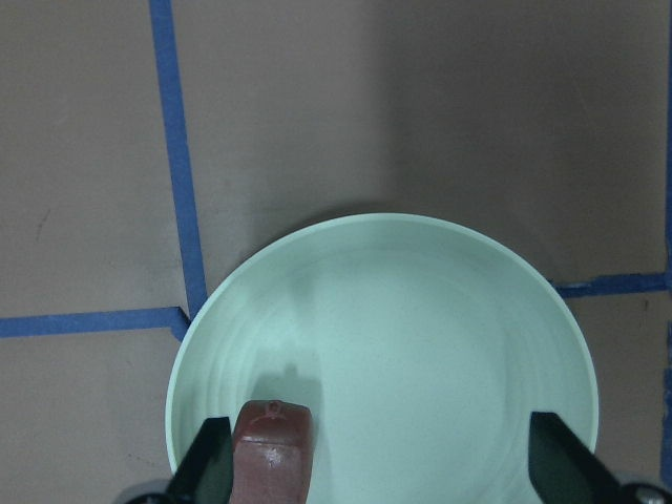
3D dist pixel <588, 445> to pixel <74, 214>: 10.4 inches
viewer distance to pixel <457, 80>: 8.9 inches
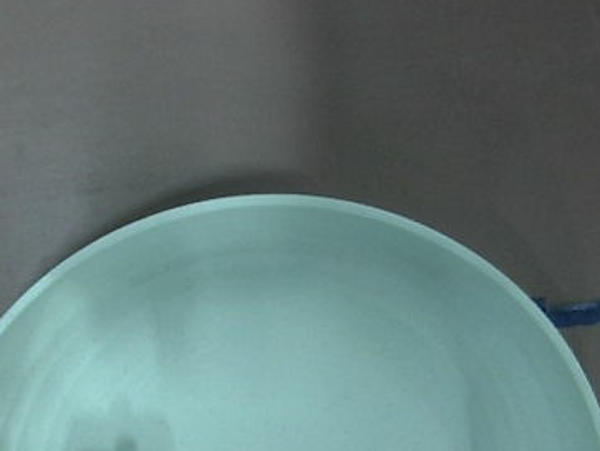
3D dist pixel <214, 130> to pixel <333, 425>: 3.8 inches
viewer distance to pixel <292, 176>: 9.1 inches
